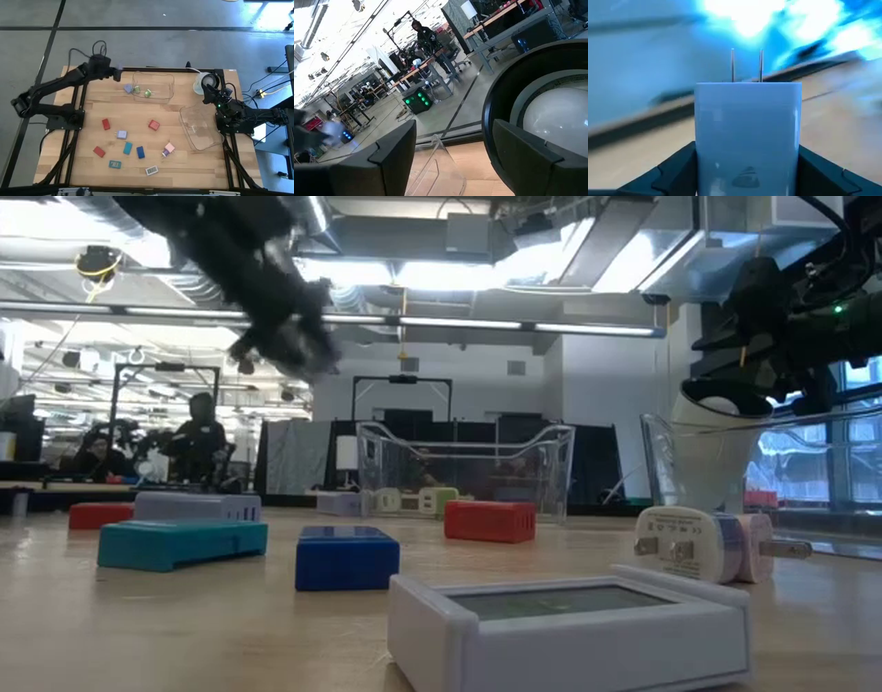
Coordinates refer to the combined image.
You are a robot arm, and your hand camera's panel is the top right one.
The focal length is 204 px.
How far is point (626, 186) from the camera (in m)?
0.06
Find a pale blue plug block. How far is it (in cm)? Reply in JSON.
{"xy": [747, 126], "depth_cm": 9.0}
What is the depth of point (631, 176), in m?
0.27
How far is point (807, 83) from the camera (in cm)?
50.8
